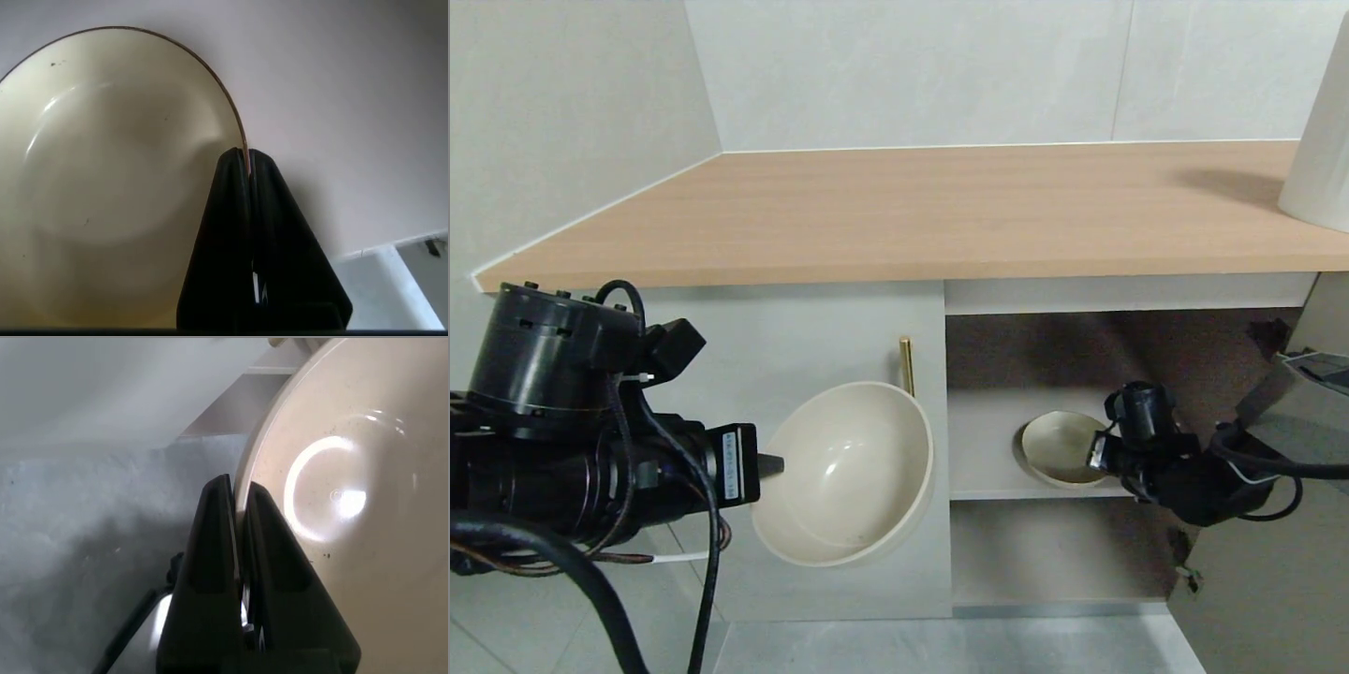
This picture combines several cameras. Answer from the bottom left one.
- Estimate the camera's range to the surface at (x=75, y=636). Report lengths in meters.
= 0.669
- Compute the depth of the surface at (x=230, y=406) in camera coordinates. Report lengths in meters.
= 0.701
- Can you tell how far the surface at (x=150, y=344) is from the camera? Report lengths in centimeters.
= 24.2
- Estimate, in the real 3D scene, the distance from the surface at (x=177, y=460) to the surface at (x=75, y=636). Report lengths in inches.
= 16.6
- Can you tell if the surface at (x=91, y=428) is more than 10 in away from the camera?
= yes
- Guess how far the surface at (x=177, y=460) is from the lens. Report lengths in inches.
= 30.5
